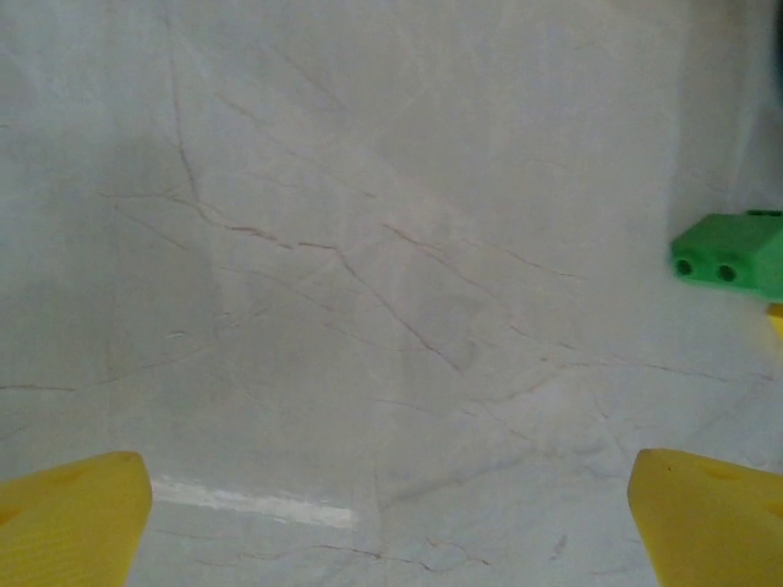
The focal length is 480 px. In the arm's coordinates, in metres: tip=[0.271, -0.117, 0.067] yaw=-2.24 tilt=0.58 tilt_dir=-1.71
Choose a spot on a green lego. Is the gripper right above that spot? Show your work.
Green lego: at (732, 251)
Going straight down, the gripper lands at: (302, 396)
Gap right in the picture ≈ 0.156 m
Gap up in the picture ≈ 0.035 m
Picture right, in the arm's axes = (cos(yaw), sin(yaw)) = (cos(-2.24), sin(-2.24)) = (-0.620, -0.784)
Picture up, in the arm's axes = (-sin(yaw), cos(yaw)) = (0.784, -0.620)
Move = gap right × picture right + gap up × picture up = 0.156 × (-0.620, -0.784) + 0.035 × (0.784, -0.620) = (-0.069, -0.144) m
New position = tip + move = (0.271, -0.117) + (-0.069, -0.144) = (0.202, -0.261) m
Length of the move = √((-0.069)² + (-0.144)²) = 0.160 m
Lined up (within 0.02 m)? 0.160 ≥ 0.02, so no
